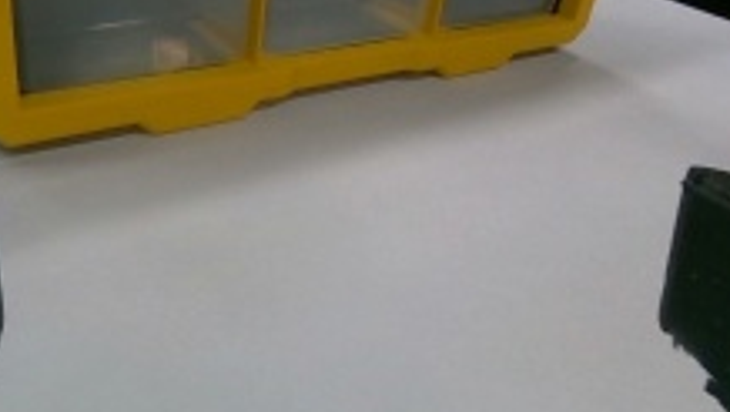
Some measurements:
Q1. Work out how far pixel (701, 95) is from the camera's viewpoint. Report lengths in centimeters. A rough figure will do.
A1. 48 centimeters.

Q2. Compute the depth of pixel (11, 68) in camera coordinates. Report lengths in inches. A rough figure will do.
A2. It's 11 inches away.

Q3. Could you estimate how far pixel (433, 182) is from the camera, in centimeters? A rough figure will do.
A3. 34 centimeters from the camera.

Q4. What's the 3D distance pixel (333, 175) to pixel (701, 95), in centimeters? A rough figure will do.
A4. About 28 centimeters, straight-line.

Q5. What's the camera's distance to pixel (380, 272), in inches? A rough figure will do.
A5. Approximately 11 inches.

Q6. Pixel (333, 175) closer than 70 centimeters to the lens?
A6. Yes

